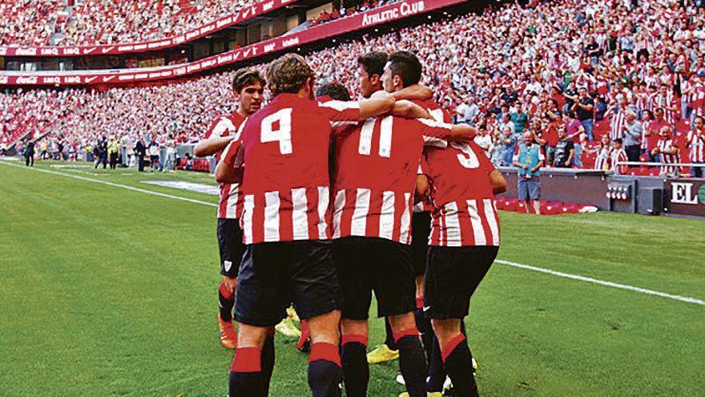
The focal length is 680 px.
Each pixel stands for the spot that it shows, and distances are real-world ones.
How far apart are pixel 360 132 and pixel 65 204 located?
1634 cm

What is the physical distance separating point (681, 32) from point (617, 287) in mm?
14064

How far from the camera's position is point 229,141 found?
13.4 ft

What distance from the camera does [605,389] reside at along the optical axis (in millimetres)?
4430

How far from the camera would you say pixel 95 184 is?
26.3m

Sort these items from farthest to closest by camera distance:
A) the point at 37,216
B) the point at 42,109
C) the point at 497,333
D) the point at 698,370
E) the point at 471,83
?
1. the point at 42,109
2. the point at 471,83
3. the point at 37,216
4. the point at 497,333
5. the point at 698,370

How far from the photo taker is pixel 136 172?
38000mm

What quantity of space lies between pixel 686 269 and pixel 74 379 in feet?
24.9

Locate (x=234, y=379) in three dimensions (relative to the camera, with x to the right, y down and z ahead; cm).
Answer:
(-58, 90, 335)

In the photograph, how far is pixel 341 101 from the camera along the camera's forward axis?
3.94 metres

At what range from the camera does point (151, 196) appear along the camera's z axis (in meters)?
20.7

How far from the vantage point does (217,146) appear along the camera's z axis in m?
4.19

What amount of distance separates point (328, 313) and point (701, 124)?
15472mm

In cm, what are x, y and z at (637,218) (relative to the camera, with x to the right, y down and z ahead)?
(628, 44, 1495)

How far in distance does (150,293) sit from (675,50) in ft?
54.5

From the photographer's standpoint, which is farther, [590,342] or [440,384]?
[590,342]

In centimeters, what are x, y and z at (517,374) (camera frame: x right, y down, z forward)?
(116, 123, 474)

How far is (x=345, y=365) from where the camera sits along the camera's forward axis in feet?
12.1

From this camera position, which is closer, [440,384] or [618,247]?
[440,384]

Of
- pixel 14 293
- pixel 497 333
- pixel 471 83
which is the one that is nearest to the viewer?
pixel 497 333

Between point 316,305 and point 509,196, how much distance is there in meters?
16.5

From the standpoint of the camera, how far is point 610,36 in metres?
21.3

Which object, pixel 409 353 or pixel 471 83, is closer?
pixel 409 353
